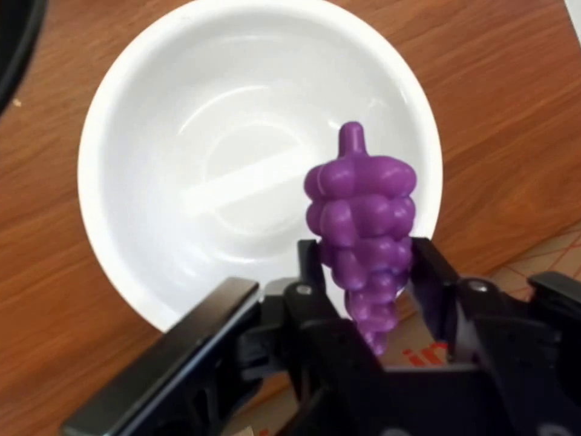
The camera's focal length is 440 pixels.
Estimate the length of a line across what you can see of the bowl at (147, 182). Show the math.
True span ≈ 19.9 cm
Opposite edges: (79, 200), (417, 82)
Span in the image = √((417 - 79)² + (200 - 82)²) = 358 px
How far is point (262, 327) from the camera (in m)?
0.116
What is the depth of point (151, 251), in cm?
27.1
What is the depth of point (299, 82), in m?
0.296
